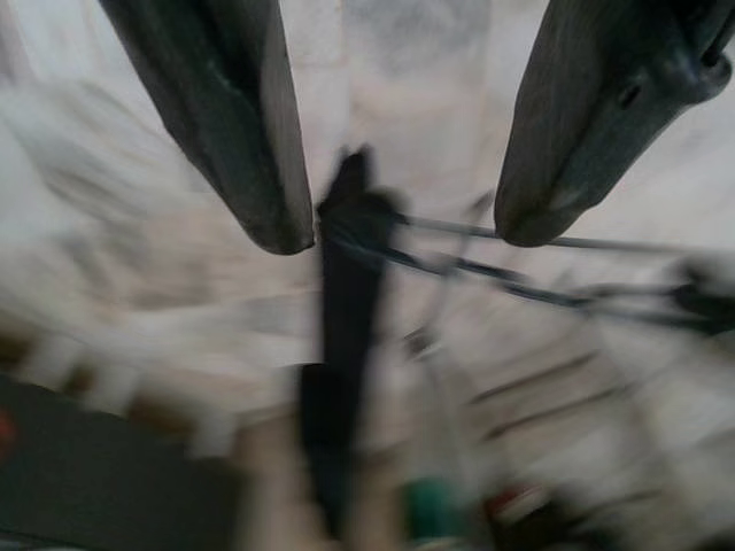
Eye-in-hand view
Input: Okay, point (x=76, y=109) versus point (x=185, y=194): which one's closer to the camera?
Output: point (x=76, y=109)
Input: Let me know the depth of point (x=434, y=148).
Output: 36.1in
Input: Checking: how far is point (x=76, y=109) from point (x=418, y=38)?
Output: 24.7in
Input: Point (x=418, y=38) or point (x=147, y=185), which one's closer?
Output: point (x=418, y=38)
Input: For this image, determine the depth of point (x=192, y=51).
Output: 3.5in
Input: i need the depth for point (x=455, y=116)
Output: 34.3in
